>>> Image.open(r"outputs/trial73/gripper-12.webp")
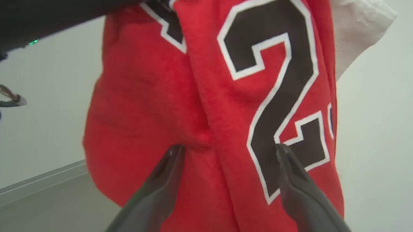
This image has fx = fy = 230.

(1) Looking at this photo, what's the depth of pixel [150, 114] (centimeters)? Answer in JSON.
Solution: {"answer_cm": 12.4}
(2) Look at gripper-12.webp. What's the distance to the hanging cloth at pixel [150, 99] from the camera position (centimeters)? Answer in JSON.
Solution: {"answer_cm": 12.1}
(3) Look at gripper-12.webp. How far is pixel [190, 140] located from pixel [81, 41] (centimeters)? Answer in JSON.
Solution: {"answer_cm": 70.8}
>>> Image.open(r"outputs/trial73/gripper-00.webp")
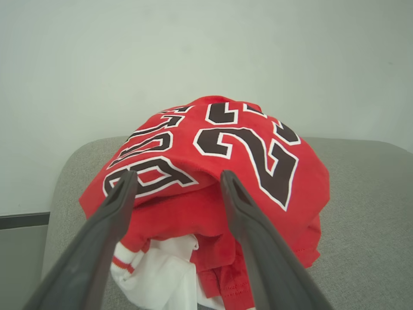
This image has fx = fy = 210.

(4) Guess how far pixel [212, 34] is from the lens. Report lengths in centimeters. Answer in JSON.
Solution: {"answer_cm": 42.2}
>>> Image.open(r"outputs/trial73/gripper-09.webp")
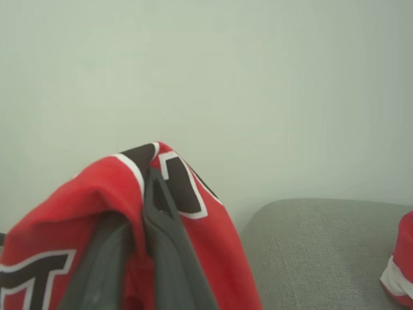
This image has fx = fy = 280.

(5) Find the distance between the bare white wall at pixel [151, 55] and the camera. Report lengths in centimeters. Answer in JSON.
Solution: {"answer_cm": 55.2}
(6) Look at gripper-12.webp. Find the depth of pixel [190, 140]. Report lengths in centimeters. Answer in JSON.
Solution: {"answer_cm": 11.9}
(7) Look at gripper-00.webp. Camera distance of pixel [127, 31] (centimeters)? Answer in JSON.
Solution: {"answer_cm": 37.2}
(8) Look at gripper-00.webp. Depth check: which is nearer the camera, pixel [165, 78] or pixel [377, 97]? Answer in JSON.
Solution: {"answer": "pixel [165, 78]"}
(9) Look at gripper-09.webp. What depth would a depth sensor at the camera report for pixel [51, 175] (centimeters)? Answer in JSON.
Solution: {"answer_cm": 67.1}
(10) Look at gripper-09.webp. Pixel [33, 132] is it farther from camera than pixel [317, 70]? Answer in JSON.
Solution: {"answer": true}
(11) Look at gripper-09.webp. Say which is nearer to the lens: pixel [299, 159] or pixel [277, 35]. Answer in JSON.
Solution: {"answer": "pixel [277, 35]"}
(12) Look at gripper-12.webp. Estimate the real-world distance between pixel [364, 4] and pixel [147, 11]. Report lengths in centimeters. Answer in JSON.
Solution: {"answer_cm": 12.3}
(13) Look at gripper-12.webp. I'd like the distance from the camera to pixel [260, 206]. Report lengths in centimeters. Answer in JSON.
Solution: {"answer_cm": 11.5}
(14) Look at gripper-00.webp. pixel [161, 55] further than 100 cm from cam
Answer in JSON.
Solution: {"answer": false}
